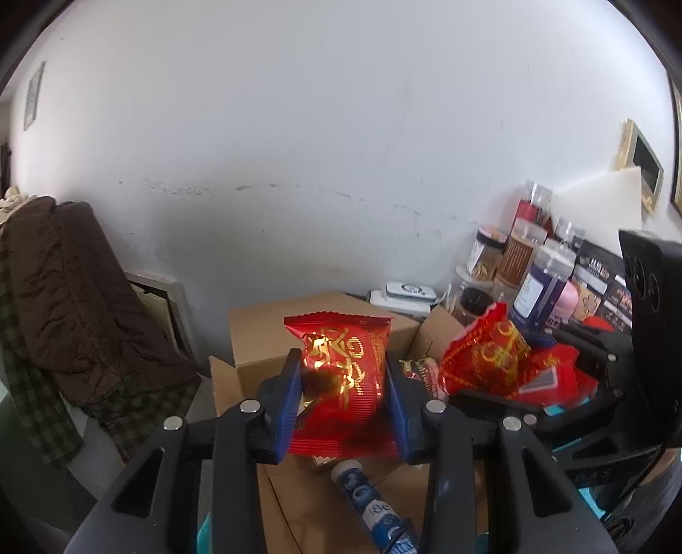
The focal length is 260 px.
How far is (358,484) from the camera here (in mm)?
187

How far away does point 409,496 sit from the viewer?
0.681 ft

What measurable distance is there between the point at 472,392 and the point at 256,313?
0.36 m

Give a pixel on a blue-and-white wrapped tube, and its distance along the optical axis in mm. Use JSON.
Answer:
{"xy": [366, 502], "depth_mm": 161}

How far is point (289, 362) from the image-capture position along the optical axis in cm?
10.5

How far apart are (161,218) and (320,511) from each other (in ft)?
2.25

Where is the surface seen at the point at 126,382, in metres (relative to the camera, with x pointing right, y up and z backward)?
(-0.505, -0.224, -0.436)

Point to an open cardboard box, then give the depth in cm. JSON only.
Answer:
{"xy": [272, 341], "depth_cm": 29.1}

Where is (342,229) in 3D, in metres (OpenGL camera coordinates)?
(0.005, 0.112, -0.489)

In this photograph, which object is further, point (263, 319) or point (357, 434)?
point (263, 319)

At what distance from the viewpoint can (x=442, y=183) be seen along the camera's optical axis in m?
0.41

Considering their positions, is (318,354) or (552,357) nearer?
(318,354)

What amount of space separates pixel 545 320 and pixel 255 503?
38.0cm

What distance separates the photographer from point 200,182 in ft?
1.56

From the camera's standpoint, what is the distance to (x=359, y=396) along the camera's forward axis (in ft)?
0.32

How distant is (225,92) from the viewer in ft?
1.21

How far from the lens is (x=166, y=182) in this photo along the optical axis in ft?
1.59

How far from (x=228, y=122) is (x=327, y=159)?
0.22 m

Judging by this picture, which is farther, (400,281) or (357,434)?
(400,281)
